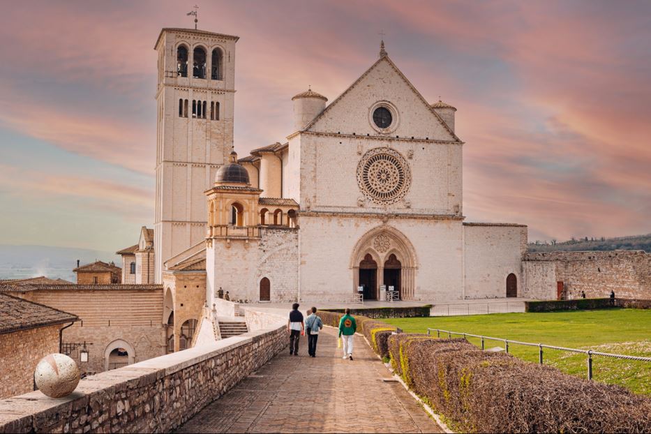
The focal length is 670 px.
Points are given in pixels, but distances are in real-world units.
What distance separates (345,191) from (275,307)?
393 inches

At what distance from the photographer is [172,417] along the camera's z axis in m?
9.06

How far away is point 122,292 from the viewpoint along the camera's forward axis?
49500mm

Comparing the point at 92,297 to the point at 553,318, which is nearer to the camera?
the point at 553,318

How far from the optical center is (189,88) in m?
59.0

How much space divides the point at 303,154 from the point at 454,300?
14.9m

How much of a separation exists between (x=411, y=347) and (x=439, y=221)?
119ft

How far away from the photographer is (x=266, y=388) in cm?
1288

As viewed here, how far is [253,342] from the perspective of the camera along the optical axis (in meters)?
15.2

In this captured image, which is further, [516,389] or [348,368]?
[348,368]

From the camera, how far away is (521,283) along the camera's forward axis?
49531mm

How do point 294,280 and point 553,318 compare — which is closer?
point 553,318

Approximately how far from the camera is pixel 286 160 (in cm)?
4962

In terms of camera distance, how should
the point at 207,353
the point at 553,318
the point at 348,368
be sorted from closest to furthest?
1. the point at 207,353
2. the point at 348,368
3. the point at 553,318

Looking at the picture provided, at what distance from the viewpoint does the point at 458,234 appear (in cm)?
4850

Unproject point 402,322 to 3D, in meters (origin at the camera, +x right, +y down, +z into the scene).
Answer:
(3.75, 5.16, 32.53)

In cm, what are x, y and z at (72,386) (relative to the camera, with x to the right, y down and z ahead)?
(-248, 166, 651)

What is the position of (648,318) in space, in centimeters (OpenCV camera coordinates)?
(1436, 451, 2959)

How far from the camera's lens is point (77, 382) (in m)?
6.60

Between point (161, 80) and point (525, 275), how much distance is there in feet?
117

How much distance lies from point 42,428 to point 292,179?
40808 mm

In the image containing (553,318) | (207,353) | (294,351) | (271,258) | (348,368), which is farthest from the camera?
(271,258)

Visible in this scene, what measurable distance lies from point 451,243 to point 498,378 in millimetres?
41486
